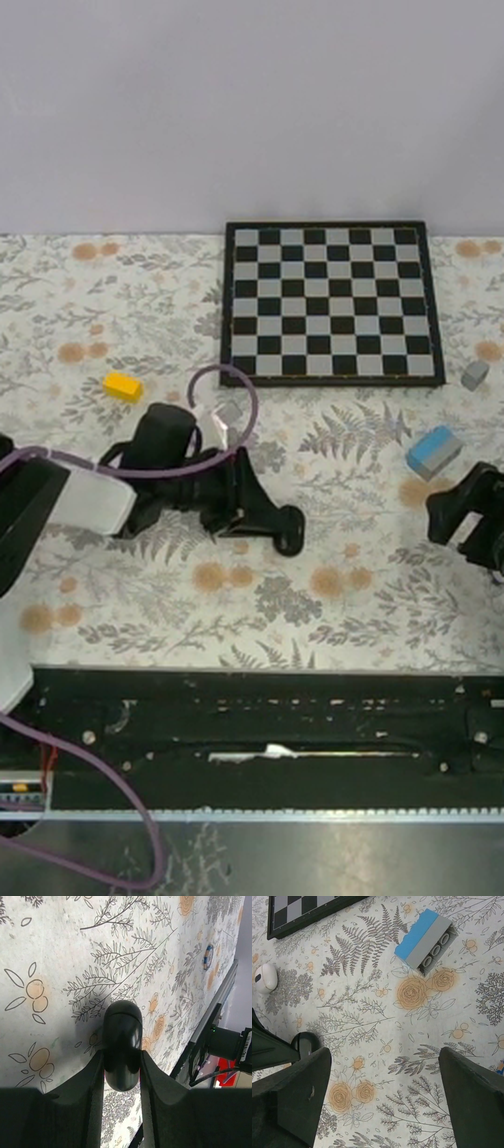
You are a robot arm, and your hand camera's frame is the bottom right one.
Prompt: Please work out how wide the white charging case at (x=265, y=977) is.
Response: around 4.0 cm

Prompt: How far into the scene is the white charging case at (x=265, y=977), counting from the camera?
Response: around 39.8 cm

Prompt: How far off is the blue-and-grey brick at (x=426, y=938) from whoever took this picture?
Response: around 25.7 cm

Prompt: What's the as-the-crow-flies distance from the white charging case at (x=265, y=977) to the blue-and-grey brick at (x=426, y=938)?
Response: around 29.4 cm

